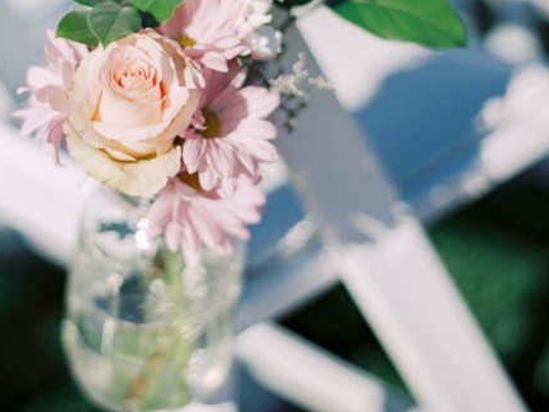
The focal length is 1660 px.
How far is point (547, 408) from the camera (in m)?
1.258
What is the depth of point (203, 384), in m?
0.812
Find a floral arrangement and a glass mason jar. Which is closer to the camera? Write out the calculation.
Floral arrangement: pixel (221, 53), depth ≈ 67.7 cm
Glass mason jar: pixel (146, 313), depth ≈ 83.0 cm
Compare the depths: 67.7 < 83.0
Closer: floral arrangement
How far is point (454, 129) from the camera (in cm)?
97.1
